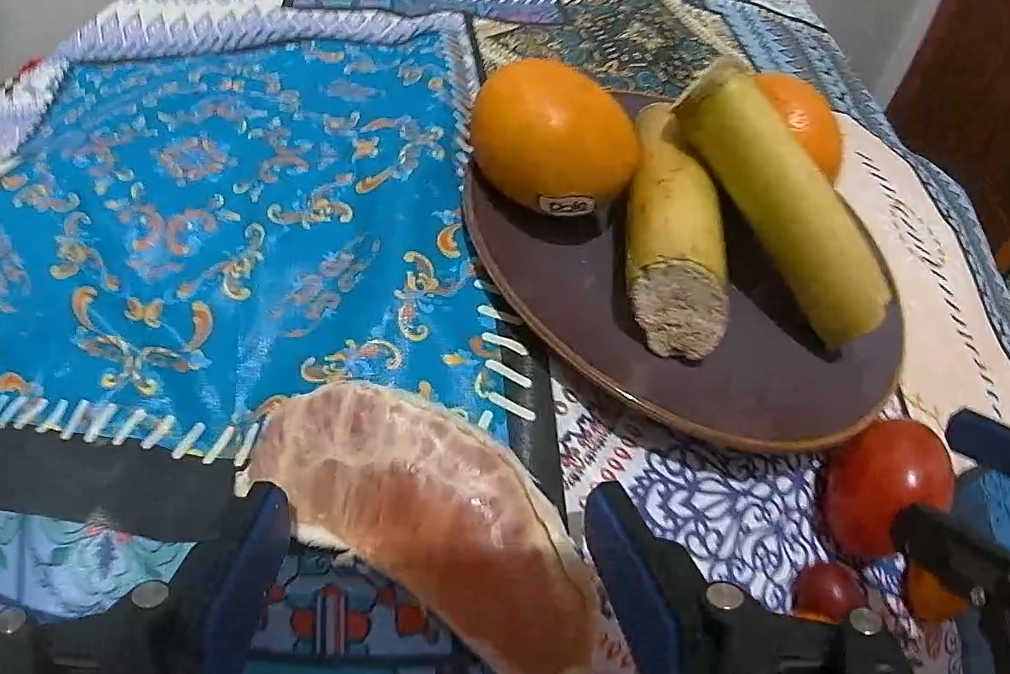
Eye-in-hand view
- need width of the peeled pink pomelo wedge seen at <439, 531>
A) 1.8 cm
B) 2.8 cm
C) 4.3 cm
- C) 4.3 cm
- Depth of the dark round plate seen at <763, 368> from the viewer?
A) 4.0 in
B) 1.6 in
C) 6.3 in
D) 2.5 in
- C) 6.3 in
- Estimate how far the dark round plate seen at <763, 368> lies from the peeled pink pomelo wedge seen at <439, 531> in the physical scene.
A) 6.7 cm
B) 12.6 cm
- B) 12.6 cm
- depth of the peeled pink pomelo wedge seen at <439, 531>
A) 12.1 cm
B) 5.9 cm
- A) 12.1 cm
